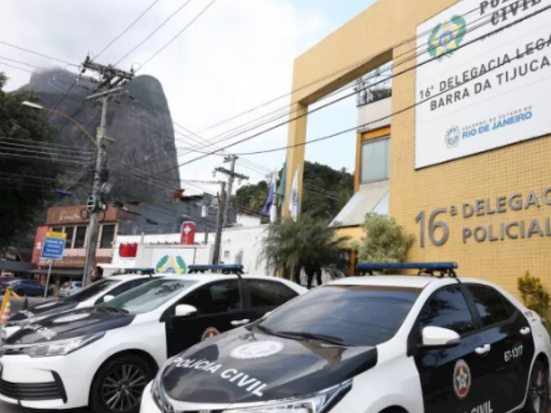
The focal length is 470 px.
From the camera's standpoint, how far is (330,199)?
143 feet

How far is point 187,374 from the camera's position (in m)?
3.09

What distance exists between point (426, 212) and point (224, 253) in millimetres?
14345

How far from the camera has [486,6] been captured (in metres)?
11.6

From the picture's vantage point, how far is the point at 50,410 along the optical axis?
4.81 m

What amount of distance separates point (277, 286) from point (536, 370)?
3.17 metres

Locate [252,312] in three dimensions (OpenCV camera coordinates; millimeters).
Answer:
(-284, 1313, 5808)

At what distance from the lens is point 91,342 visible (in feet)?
14.9

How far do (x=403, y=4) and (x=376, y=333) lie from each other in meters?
13.5

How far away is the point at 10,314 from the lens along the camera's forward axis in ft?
49.5

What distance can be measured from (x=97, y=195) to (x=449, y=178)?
532 inches

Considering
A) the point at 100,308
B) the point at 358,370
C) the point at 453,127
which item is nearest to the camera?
the point at 358,370

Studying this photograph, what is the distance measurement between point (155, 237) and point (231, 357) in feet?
121

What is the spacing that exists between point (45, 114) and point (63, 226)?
28.3 metres

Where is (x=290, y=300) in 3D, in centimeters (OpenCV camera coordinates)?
(15, 90, 448)

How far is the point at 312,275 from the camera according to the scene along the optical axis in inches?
625

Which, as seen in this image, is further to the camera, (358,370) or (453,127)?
(453,127)

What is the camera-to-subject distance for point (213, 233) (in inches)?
1558

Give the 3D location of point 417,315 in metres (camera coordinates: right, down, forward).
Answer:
(1.07, 0.82, 3.47)

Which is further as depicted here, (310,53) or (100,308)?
(310,53)

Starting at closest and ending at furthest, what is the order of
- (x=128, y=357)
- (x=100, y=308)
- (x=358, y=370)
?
(x=358, y=370)
(x=128, y=357)
(x=100, y=308)

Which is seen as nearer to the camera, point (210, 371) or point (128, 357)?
point (210, 371)

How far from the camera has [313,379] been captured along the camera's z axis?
2.72m
